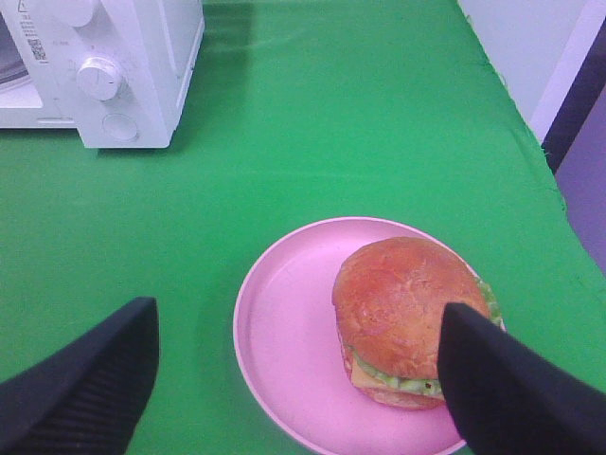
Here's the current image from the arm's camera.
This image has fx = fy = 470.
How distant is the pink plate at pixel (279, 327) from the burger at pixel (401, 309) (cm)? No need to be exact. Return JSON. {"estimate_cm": 12}
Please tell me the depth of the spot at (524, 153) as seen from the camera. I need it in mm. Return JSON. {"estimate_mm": 537}
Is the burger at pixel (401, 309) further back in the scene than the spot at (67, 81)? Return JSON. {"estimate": false}
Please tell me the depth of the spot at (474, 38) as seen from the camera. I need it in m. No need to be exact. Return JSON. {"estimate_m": 0.71}
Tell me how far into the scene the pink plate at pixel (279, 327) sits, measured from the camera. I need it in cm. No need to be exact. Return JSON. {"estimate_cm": 38}
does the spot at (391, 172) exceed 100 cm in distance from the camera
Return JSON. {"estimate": false}
